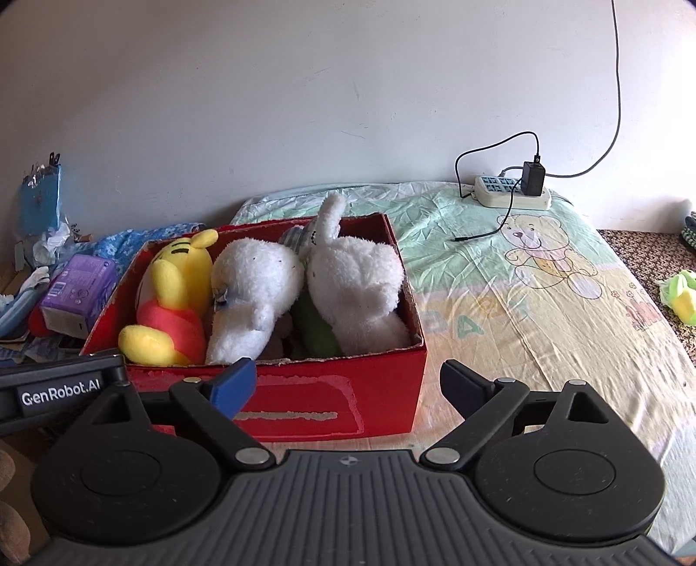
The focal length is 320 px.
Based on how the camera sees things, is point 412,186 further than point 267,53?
Yes

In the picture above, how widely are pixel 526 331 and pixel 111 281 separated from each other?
65.7 centimetres

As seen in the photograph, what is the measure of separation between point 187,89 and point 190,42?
108mm

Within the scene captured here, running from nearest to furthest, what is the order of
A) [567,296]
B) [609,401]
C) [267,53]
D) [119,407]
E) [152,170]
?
[119,407] < [609,401] < [567,296] < [267,53] < [152,170]

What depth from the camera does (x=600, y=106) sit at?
530 millimetres

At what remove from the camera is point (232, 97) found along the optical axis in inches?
22.25

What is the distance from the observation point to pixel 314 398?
224 millimetres

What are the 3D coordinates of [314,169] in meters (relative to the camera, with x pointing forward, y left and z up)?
(0.674, 0.078, 0.244)

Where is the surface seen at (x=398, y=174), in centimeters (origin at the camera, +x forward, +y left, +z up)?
(68.4, -10.5, 23.5)

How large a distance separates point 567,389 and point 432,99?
0.648 meters

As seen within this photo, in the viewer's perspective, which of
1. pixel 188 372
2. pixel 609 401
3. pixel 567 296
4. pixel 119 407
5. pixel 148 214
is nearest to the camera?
pixel 119 407

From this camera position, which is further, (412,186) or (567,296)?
(412,186)

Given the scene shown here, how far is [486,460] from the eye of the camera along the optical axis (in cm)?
5.3

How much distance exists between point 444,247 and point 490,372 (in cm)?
24.1

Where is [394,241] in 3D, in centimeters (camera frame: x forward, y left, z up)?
(30.0, -4.1, 3.8)

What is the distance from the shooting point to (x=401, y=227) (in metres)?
0.558

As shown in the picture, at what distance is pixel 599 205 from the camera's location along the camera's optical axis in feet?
2.307

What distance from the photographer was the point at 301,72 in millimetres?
542

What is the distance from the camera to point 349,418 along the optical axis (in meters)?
0.249

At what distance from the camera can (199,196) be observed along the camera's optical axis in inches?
27.70

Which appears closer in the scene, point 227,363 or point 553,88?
point 227,363

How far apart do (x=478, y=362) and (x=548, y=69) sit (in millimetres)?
650

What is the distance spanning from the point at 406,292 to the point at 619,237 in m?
0.915
